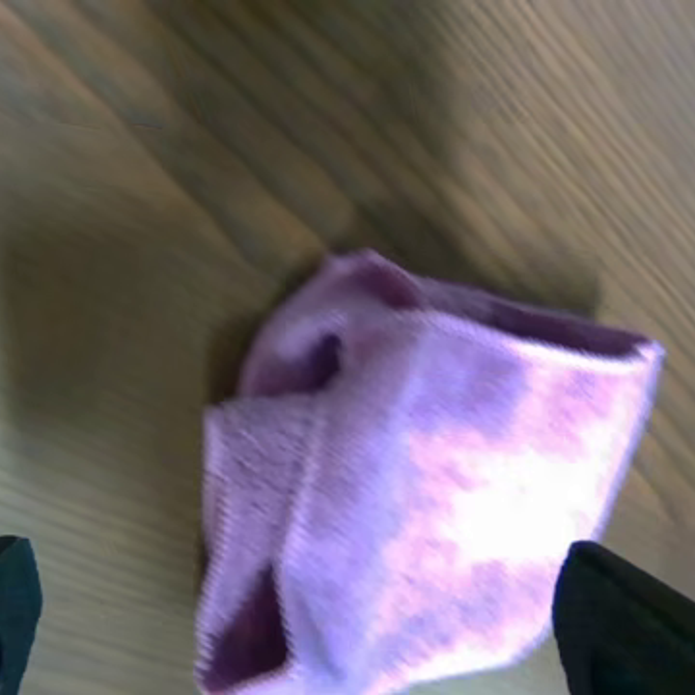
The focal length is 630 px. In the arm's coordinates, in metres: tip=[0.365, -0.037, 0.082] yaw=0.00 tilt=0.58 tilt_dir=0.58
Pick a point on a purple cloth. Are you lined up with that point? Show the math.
Purple cloth: pixel (421, 443)
Where the gripper would land: (126, 421)
Error right in the picture: about 0.069 m
Error up in the picture: about -0.003 m
Picture right, in the arm's axes = (cos(yaw), sin(yaw)) = (cos(0.00), sin(0.00)) = (1.000, 0.000)
Picture up, in the arm's axes = (-sin(yaw), cos(yaw)) = (0.000, 1.000)
Move = error right * picture right + error up * picture up = 0.069 * (1.000, 0.000) + (-0.003) * (0.000, 1.000) = (0.069, -0.003) m
Target = tip + move = (0.365, -0.037) + (0.069, -0.003) = (0.434, -0.040) m
Length of the move = sqrt(0.069^2 + (-0.003)^2) = 0.069 m
Lined up (within 0.02 m)? 0.069 >= 0.02, so no
